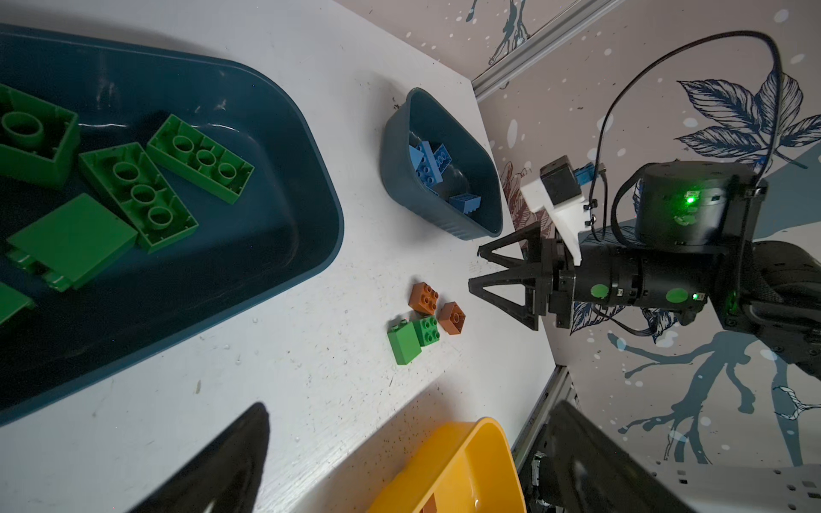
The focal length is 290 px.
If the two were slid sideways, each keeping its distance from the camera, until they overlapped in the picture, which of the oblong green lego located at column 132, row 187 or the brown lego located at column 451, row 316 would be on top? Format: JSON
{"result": "the oblong green lego"}
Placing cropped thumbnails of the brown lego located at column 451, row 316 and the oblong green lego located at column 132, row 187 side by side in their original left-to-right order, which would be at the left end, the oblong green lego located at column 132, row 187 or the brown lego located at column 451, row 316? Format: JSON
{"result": "the oblong green lego"}
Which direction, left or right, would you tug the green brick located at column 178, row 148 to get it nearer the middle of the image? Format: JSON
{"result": "right"}
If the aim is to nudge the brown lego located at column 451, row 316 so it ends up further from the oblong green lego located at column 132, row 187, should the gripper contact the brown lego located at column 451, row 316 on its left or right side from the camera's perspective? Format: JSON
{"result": "left"}
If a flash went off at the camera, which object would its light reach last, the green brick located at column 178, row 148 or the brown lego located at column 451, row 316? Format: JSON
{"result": "the brown lego"}
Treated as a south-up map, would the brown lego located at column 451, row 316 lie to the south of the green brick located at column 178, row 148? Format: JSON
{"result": "no"}
